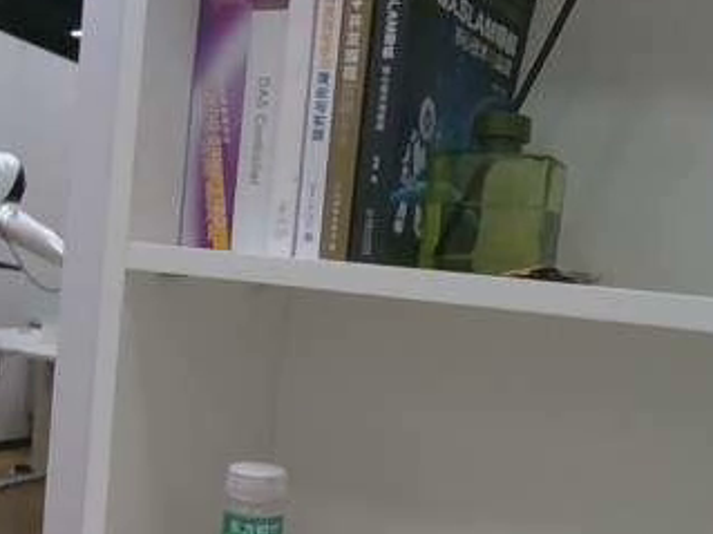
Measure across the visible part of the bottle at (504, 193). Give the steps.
Actual size ≈ 9.4 cm
Edge pixels: (428, 186), (562, 199)
Size in the image = sqrt((562 - 428)^2 + (199 - 186)^2) = 135 px
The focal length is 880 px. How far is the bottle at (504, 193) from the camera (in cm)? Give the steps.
Distance from the camera = focal length * actual size / size in the image = 880 * 9.4 / 135 = 61.3 cm
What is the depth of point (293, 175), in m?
0.597
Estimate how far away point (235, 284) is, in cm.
72.2
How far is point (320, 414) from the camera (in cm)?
80.3
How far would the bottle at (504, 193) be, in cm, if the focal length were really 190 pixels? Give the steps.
Distance from the camera = focal length * actual size / size in the image = 190 * 9.4 / 135 = 13.2 cm
